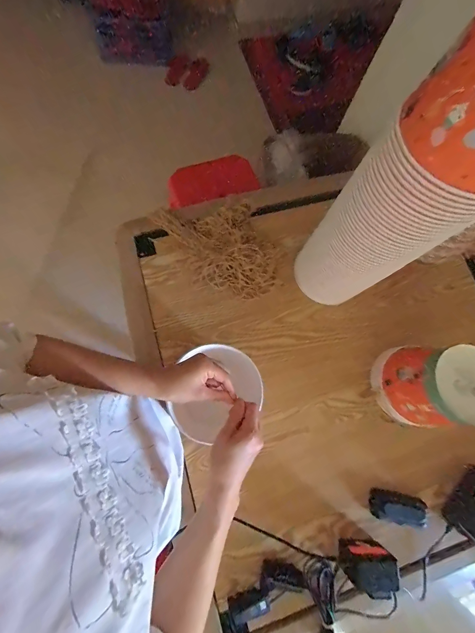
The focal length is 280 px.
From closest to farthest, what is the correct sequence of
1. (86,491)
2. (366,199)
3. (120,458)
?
1. (86,491)
2. (120,458)
3. (366,199)

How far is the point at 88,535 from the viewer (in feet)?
0.82

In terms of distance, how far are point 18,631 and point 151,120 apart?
2.282 ft

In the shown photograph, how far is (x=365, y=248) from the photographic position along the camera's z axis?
1.714 ft

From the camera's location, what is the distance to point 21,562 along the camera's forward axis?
0.20 m

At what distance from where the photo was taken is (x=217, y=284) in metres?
0.67

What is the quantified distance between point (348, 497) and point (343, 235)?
20.75 inches

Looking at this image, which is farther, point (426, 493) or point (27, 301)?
point (27, 301)

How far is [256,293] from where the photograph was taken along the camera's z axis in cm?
67.0

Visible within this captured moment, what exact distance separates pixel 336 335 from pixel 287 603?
0.52m

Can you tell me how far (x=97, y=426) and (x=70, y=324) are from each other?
52.1cm

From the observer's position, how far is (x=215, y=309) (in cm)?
66.8

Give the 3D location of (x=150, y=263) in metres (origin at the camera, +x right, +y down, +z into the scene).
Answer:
(-0.212, -0.131, 0.682)

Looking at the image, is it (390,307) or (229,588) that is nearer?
(229,588)

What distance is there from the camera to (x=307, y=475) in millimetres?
605

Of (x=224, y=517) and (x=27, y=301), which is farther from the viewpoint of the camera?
(x=27, y=301)

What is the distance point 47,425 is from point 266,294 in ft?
1.65

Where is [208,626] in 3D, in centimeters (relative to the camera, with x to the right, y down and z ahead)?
(-5.6, 58.4, 56.1)

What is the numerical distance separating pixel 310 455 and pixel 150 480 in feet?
1.21

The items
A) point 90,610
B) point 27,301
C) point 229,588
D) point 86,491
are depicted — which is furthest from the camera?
point 27,301

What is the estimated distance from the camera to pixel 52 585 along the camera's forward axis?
211mm

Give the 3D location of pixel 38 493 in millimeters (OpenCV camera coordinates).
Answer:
(-160, 141, 230)

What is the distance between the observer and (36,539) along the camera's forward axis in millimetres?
214
